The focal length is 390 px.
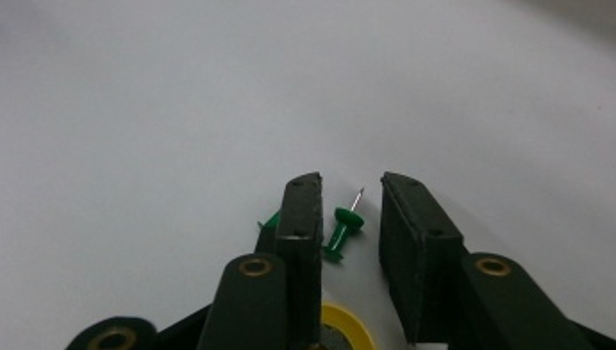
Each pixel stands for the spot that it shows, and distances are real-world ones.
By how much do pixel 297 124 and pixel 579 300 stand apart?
9.6 centimetres

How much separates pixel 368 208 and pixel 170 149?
6.8cm

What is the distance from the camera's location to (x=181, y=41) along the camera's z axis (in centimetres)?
15.7

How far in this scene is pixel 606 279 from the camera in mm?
100

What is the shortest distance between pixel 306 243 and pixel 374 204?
0.168 ft

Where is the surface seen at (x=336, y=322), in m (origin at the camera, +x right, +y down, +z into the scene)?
(0.007, 0.035, 0.092)

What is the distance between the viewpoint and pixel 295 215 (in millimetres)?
76

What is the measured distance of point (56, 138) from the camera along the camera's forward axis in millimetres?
134

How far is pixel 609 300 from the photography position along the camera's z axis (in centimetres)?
9.7

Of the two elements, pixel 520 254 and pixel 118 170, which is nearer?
pixel 520 254

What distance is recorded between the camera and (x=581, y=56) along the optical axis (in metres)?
0.143

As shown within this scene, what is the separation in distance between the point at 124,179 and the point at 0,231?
37mm

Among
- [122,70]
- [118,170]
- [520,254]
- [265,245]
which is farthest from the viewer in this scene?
[122,70]

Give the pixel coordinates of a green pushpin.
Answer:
[343,231]

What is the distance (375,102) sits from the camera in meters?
0.136

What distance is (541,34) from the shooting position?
0.493 feet

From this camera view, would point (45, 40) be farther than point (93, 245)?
Yes

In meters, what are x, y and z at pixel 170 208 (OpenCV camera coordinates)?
(-0.041, 0.010, 0.118)
